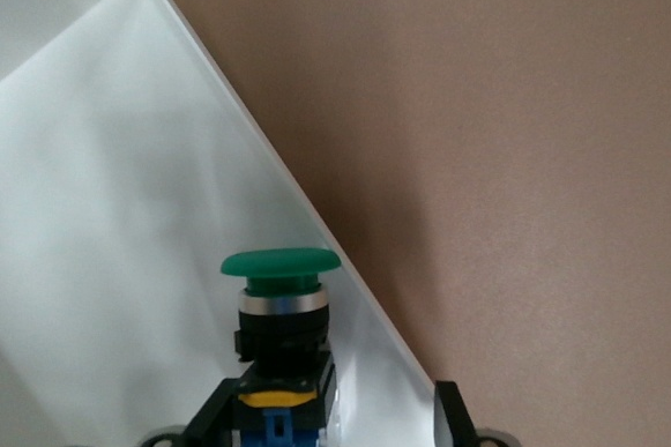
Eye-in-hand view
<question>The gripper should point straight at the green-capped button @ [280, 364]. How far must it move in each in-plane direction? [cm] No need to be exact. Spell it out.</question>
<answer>Two centimetres to the left / two centimetres up.</answer>
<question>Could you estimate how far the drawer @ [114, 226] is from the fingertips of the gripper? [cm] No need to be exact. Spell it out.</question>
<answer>Eleven centimetres.</answer>
